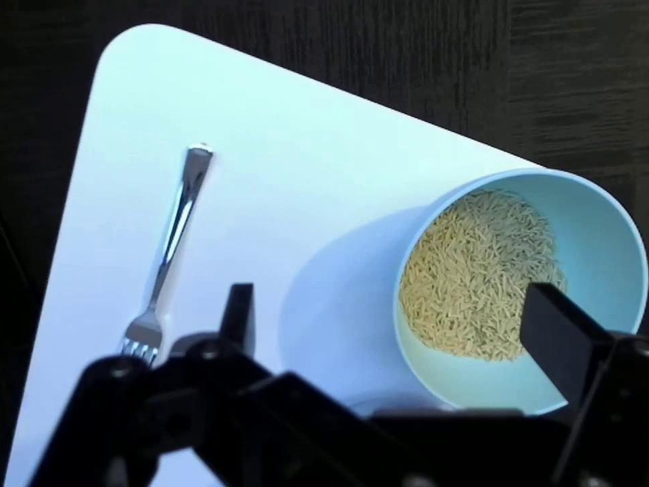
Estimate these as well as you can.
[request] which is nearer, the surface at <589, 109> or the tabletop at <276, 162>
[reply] The tabletop at <276, 162>, I think.
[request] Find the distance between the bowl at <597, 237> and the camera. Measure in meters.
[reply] About 0.339 m from the camera.
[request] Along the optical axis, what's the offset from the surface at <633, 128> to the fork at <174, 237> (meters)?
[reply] Around -0.762 m, I think.
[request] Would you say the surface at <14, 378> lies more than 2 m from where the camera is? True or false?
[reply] false
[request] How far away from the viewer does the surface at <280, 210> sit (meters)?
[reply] The surface at <280, 210> sits about 0.339 m away.
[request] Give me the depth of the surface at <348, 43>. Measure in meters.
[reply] Its depth is about 0.946 m.
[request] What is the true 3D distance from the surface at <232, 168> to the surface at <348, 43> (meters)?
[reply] roughly 0.708 m
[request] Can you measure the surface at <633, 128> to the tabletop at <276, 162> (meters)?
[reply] Close to 1.032 m.
